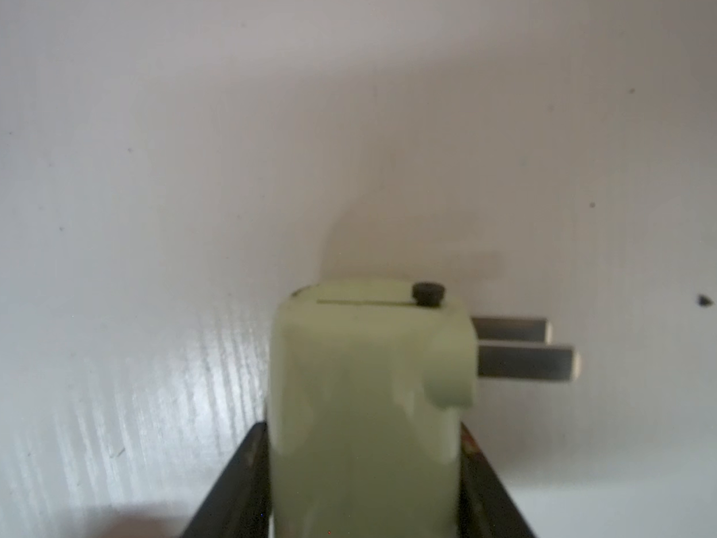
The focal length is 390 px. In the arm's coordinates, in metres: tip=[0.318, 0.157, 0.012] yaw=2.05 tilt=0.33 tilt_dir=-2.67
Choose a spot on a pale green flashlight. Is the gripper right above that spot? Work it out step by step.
Pale green flashlight: at (365, 428)
Going straight down, the gripper lands at: (361, 449)
Offset right in the image ~ 0.000 m
Offset up in the image ~ 0.020 m
Image right, in the arm's axes = (cos(yaw), sin(yaw)) = (cos(2.05), sin(2.05)) = (-0.461, 0.887)
Image up, in the arm's axes = (-sin(yaw), cos(yaw)) = (-0.887, -0.461)
Move = offset right * image right + offset up * image up = 0.000 * (-0.461, 0.887) + 0.020 * (-0.887, -0.461) = (-0.018, -0.009) m
Goal = tip + move = (0.318, 0.157) + (-0.018, -0.009) = (0.300, 0.148) m
Distance to move = sqrt((-0.018)**2 + (-0.009)**2) = 0.02012 m
Lined up (within 0.02 m)? 0.02012 >= 0.02, so no
